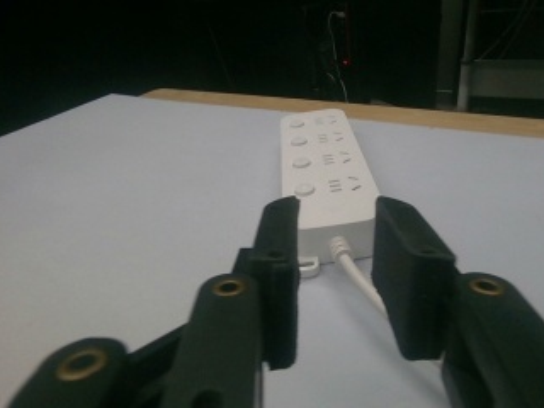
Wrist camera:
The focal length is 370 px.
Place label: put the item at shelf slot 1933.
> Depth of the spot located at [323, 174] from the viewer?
28.1 centimetres.
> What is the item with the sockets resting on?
a pale table surface
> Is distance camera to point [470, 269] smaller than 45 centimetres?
Yep.
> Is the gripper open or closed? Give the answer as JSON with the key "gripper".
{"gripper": "open"}
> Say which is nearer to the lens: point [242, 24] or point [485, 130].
Point [485, 130].
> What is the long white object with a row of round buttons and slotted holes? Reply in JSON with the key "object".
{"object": "power strip"}
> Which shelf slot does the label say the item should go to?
slot 1933
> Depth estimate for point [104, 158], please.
45.7 centimetres.
